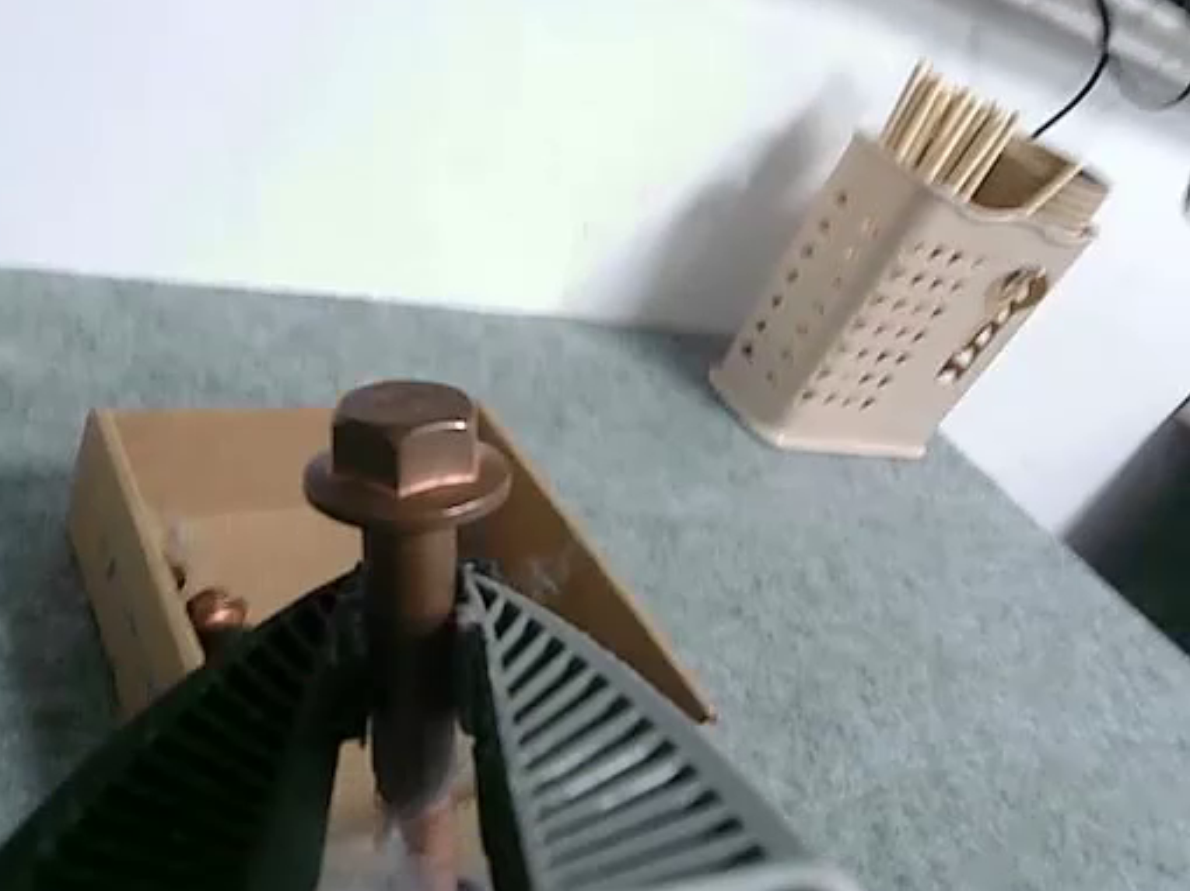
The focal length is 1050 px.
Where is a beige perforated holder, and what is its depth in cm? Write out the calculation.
Position in the image: (901, 288)
Edge pixels: (807, 449), (964, 203)
Size in pixels = sqrt((964 - 807)^2 + (449 - 203)^2) = 292 px
Real size ≈ 16.2 cm
Distance = focal length * real size / size in pixels = 1050 * 16.2 / 292 = 58.3 cm
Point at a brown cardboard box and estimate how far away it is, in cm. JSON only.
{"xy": [197, 490], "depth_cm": 36.7}
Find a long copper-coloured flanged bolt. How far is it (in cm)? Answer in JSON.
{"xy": [409, 474], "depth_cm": 10.9}
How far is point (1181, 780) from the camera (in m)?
0.495
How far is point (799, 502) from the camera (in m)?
0.567
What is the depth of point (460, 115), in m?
0.512
